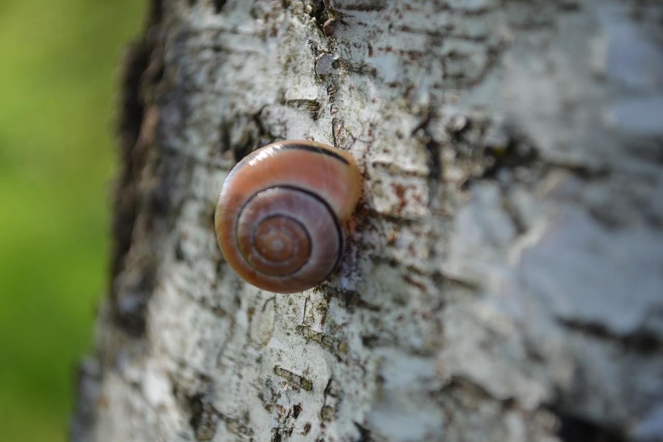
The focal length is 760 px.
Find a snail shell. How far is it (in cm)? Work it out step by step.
Position in the image: (287, 214)
Opposite edges: (248, 282), (327, 145)
Size in pixels = sqrt((327 - 248)**2 + (282 - 145)**2) = 158 px
True size ~ 2.0 cm
Depth = focal length * true size / size in pixels = 760 * 2.0 / 158 = 9.6 cm
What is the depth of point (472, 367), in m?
0.082
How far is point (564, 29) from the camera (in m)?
0.076
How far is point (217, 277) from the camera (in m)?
0.112
